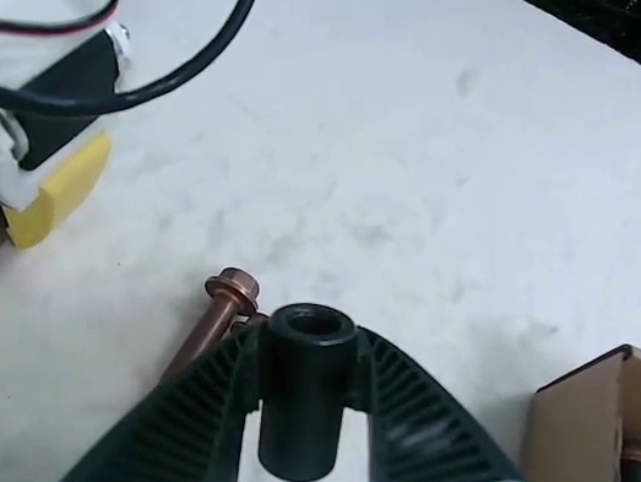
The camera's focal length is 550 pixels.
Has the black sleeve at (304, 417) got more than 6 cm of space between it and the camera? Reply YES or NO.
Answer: YES
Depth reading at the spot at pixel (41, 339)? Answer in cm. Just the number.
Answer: 17.7
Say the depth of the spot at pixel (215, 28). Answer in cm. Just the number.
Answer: 28.0
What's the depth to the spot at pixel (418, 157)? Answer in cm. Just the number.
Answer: 27.5
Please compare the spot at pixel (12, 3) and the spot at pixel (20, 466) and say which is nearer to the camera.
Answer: spot at pixel (12, 3)
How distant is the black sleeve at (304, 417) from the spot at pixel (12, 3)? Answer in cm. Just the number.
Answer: 11.6
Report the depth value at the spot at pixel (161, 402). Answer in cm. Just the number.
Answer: 10.1
